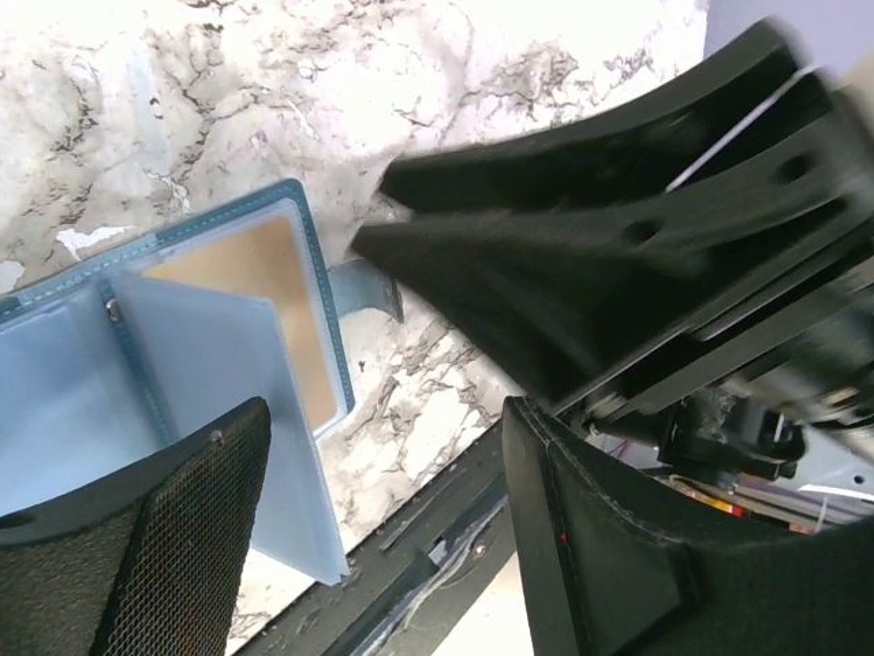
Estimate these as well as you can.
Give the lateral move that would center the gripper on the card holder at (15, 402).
left: 9.5 cm
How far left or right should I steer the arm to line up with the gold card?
left: 4.7 cm
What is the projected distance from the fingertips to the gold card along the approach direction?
6.0 cm
